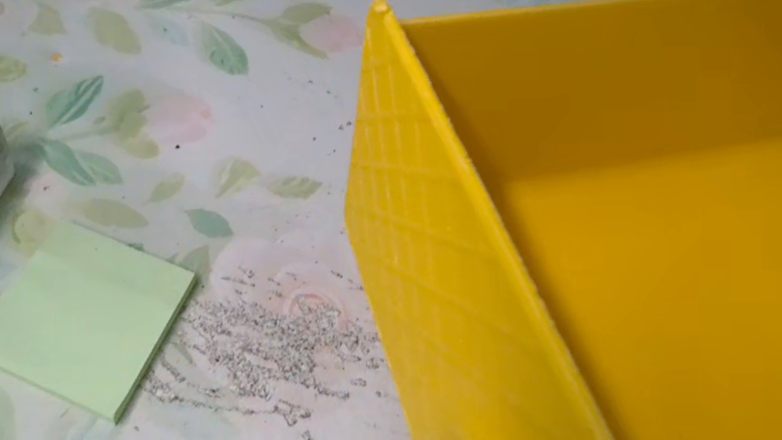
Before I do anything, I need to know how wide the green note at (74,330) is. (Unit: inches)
About 3.0 inches
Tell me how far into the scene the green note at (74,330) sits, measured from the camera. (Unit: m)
About 0.310 meters
